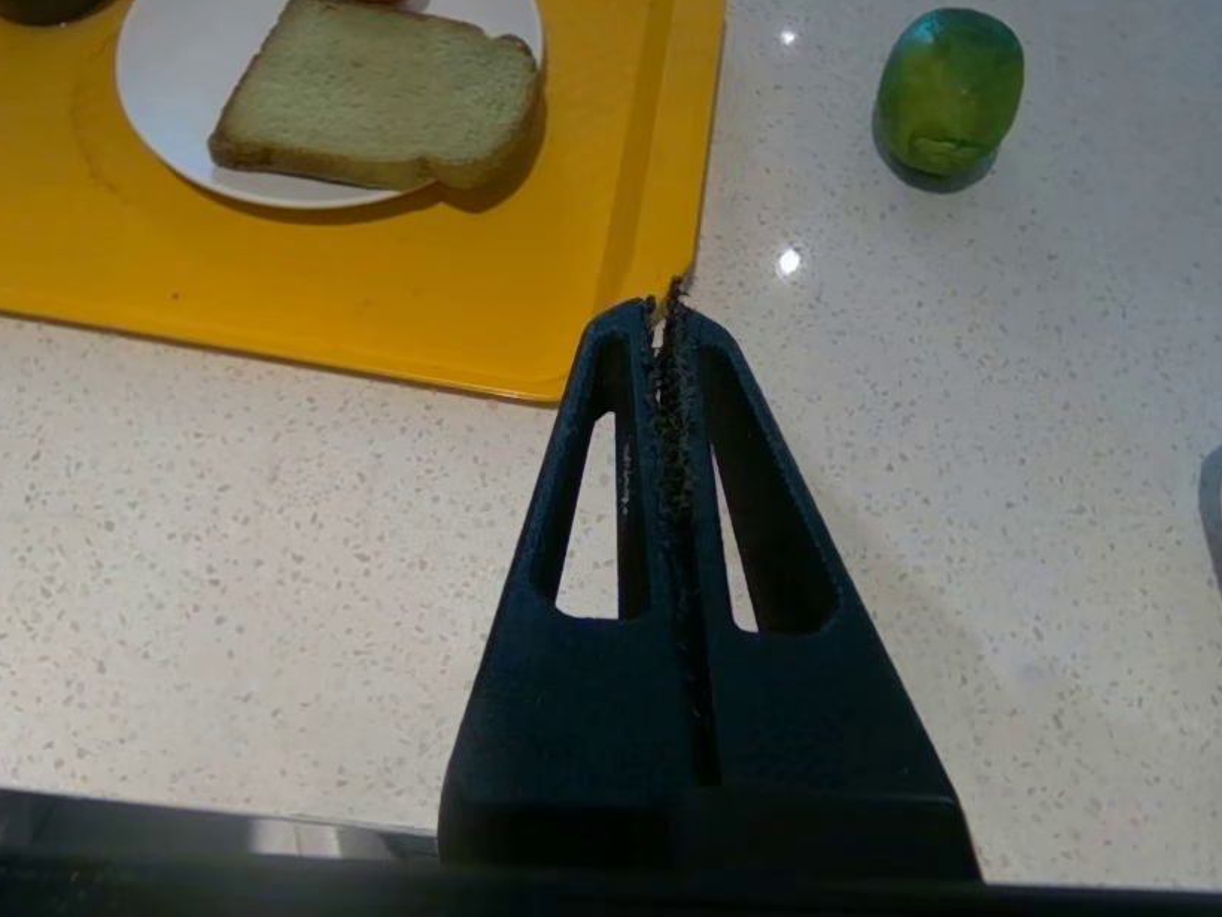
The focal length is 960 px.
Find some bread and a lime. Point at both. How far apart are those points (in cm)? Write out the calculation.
Bread: pixel (382, 99), depth: about 42.9 cm
Lime: pixel (951, 76), depth: about 41.5 cm
Gap in the image plane: about 25.1 cm
Depth gap = 42.9 - 41.5 = 1.4 cm
Total distance = sqrt(gap in the image plane^2 + depth gap^2) = sqrt(25.1^2 + 1.4^2) = 25.1 cm
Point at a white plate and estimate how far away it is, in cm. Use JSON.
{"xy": [203, 12], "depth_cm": 47.3}
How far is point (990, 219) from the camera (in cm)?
45.0
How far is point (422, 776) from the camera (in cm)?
33.0
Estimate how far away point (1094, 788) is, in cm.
33.9
